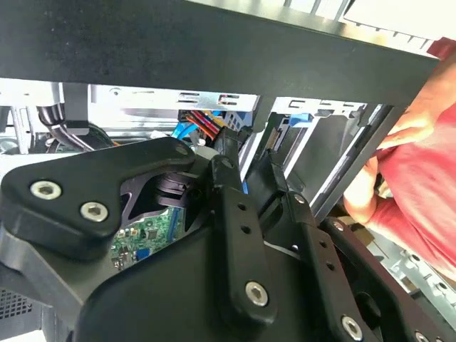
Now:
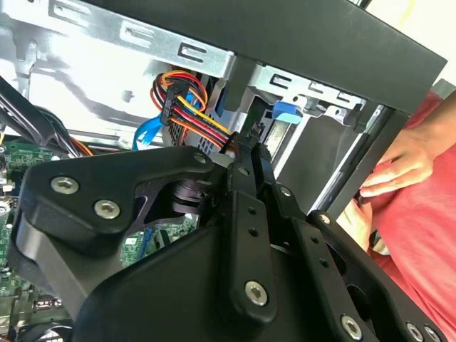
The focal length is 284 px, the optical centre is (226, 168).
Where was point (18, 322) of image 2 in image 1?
hidden
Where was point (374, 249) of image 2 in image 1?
[378, 192]
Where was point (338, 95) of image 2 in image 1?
[344, 103]
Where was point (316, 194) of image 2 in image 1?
[326, 174]
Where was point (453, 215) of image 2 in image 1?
[454, 159]
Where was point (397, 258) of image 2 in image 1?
[399, 200]
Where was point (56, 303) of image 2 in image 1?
hidden
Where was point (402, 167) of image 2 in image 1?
[405, 123]
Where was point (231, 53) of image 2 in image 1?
[258, 95]
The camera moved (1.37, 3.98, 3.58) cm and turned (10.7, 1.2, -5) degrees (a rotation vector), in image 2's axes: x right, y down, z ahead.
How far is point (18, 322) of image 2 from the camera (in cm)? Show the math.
Match in image 1: hidden, so can't triangulate
Depth by eye ≈ 34.0 cm
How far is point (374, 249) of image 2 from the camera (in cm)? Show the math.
Match in image 1: (378, 192)
Lens distortion: small
Without the rotation = (378, 192) rotated by (-10.7, -1.2, 5) degrees = (371, 260)
Shift in y = 260 − 249 = 11 px
Pixels from centre = 260 − 168 = 92 px
Depth = (focal length × move down − pixels from centre × move ahead) / shift = (284 × 3.98 − 92 × 3.58) / 11 = (1130.32 − 329.36) / 11 = 800.96 / 11 = 72.8 cm
